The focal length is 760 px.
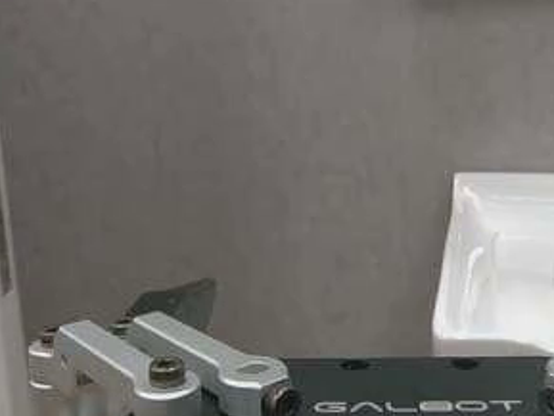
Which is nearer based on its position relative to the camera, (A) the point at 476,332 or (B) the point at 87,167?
(A) the point at 476,332

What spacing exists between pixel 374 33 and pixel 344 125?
0.475 feet

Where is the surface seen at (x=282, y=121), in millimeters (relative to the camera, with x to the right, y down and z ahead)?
(11, -131, 1134)

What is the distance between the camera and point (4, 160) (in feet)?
4.07

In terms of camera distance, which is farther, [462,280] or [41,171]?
[41,171]

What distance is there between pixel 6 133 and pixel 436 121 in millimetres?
659

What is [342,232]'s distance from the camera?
3.813ft

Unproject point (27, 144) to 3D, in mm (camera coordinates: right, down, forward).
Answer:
(-400, -106, 1257)

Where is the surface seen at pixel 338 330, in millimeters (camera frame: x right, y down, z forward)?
(100, 192, 1214)

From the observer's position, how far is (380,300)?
117.9 centimetres

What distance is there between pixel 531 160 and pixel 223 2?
1.670 ft

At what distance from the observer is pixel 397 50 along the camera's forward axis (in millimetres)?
1056

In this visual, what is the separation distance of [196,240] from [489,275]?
0.52 metres

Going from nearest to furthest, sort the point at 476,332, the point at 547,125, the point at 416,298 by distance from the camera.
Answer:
the point at 476,332 → the point at 547,125 → the point at 416,298

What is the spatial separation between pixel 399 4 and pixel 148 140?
447 millimetres

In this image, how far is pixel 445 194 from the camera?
3.613ft

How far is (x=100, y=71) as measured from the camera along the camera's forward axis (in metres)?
1.19

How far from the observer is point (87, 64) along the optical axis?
119.0 centimetres

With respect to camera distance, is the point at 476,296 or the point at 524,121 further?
the point at 524,121

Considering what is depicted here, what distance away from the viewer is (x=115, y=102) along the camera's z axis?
1196 mm

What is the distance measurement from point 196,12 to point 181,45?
0.06 m

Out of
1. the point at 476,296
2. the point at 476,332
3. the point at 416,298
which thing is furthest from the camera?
the point at 416,298

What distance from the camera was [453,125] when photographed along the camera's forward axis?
1067 millimetres
